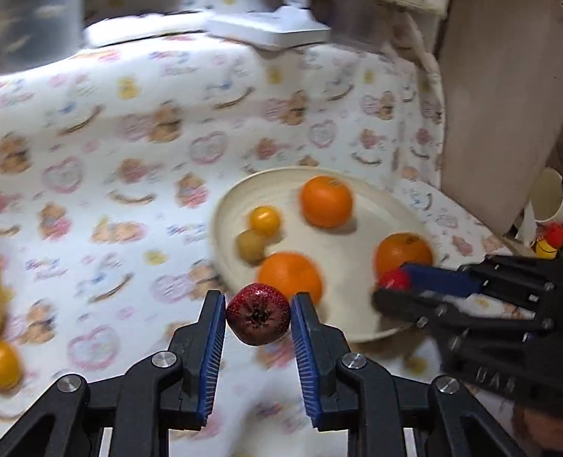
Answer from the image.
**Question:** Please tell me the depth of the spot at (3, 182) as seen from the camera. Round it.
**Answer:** Depth: 18 centimetres.

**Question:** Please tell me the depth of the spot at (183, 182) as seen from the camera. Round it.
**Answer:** Depth: 28 centimetres.

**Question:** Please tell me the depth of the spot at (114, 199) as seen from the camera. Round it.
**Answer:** Depth: 25 centimetres.

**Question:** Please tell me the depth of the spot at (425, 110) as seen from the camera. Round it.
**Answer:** Depth: 40 centimetres.

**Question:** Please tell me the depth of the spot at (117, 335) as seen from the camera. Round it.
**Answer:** Depth: 18 centimetres.

